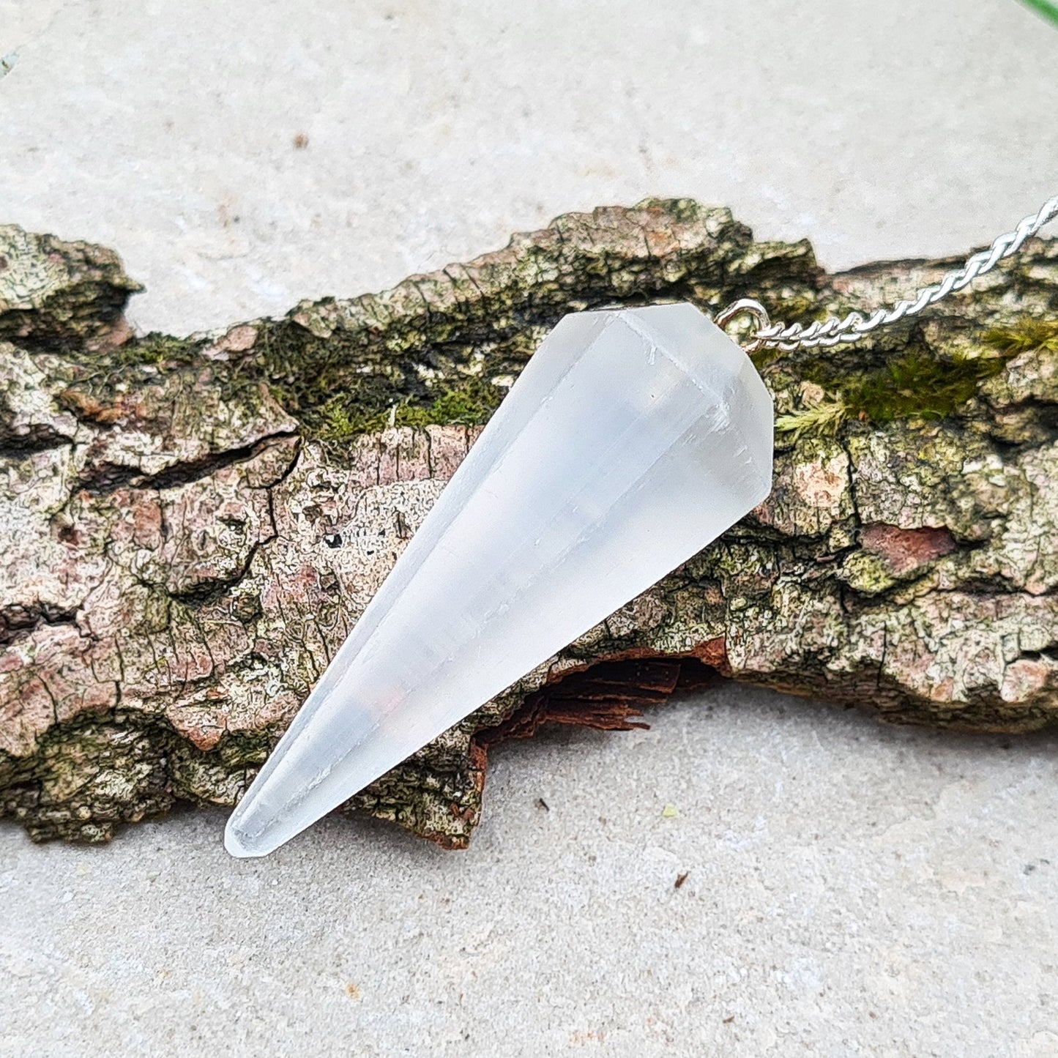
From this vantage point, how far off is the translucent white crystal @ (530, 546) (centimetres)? 10.3 centimetres
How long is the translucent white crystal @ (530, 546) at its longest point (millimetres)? 44 millimetres
